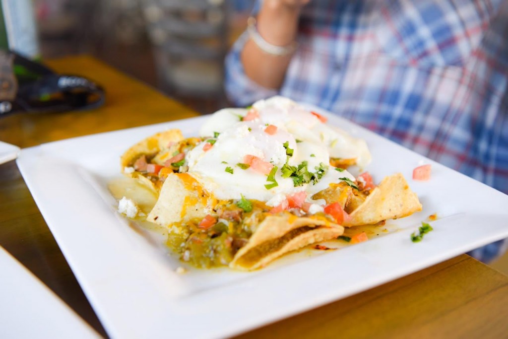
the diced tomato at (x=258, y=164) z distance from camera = 462 millimetres
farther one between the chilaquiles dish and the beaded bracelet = the beaded bracelet
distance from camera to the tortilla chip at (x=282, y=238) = 420 millimetres
